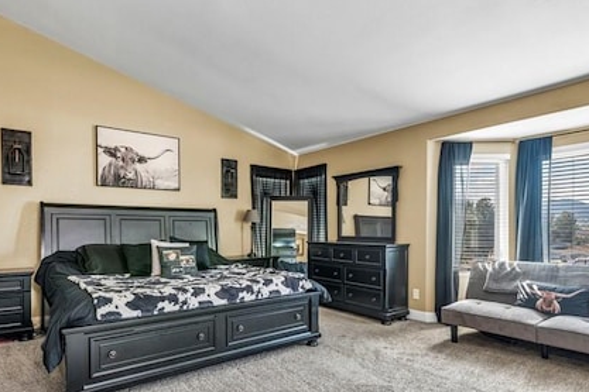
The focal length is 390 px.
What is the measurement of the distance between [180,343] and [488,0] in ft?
11.0

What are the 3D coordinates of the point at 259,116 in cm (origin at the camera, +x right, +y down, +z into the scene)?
(-48, -110, 573)

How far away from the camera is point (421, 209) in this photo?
4.88 m

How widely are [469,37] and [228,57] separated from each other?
7.79ft

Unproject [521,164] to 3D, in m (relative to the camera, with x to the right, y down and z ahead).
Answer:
(2.75, -0.37, 4.62)

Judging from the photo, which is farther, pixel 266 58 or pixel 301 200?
pixel 301 200

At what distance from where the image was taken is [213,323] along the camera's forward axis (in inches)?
130

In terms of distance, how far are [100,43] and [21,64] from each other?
962 millimetres

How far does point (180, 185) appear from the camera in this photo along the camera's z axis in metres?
5.77

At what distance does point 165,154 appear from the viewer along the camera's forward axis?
5693mm

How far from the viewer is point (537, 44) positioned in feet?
9.80

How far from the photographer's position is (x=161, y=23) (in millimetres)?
3989

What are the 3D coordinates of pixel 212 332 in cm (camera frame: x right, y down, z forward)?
(-69, 116, 329)

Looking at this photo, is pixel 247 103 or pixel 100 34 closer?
pixel 100 34

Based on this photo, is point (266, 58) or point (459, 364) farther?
point (266, 58)

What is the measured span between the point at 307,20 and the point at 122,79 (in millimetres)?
3174

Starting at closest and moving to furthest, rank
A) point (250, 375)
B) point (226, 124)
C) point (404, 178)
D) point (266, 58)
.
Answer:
point (250, 375) → point (266, 58) → point (404, 178) → point (226, 124)

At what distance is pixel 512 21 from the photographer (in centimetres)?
280

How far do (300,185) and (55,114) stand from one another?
3610 millimetres

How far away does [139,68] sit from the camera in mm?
5170

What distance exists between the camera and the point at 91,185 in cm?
515

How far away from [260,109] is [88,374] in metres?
3.78

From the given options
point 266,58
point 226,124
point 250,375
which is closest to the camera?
point 250,375
